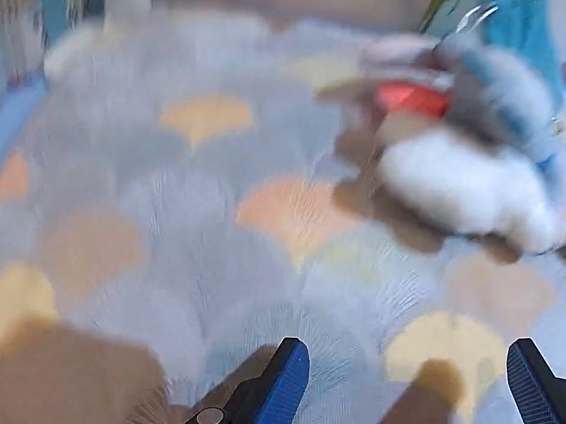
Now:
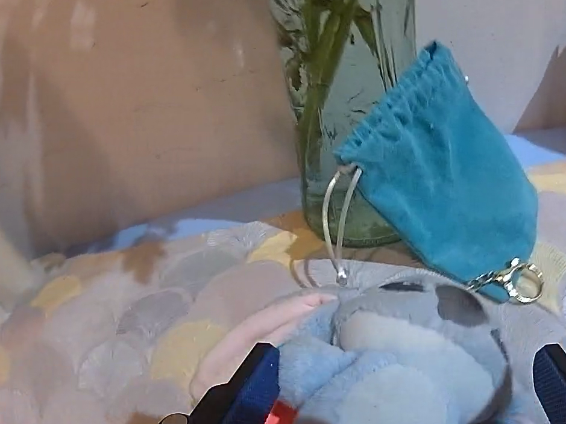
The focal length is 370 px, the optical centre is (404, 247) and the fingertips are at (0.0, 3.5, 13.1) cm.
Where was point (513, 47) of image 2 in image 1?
out of view
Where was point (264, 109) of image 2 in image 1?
out of view
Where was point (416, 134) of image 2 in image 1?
[518, 13]
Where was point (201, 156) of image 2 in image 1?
out of view
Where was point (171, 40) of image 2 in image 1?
out of view
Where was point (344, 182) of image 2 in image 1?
[478, 13]
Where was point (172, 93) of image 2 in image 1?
out of view
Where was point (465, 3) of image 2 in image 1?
out of view
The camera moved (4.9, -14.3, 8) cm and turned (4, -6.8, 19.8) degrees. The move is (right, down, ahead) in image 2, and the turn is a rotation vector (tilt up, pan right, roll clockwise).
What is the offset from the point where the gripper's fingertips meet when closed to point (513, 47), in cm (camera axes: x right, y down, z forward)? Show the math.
Same point in image 1: out of view, so can't triangulate
Depth ≈ 25.5 cm
Right of the camera ≈ 8.8 cm
Down from the camera ≈ -16.0 cm
Offset = (right, down, depth) − fingertips = (8.8, -16.0, 25.5) − (0.0, 3.5, 13.1) = (8.8, -19.5, 12.4) cm
Between the fingers? no
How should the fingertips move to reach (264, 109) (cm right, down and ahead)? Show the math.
Same point in image 1: out of view, so can't triangulate
Depth ≈ 23.5 cm
Right of the camera ≈ -9.9 cm
Down from the camera ≈ -9.8 cm
Offset = (right, down, depth) − fingertips = (-9.9, -9.8, 23.5) − (0.0, 3.5, 13.1) = (-9.9, -13.3, 10.4) cm
Between the fingers? no
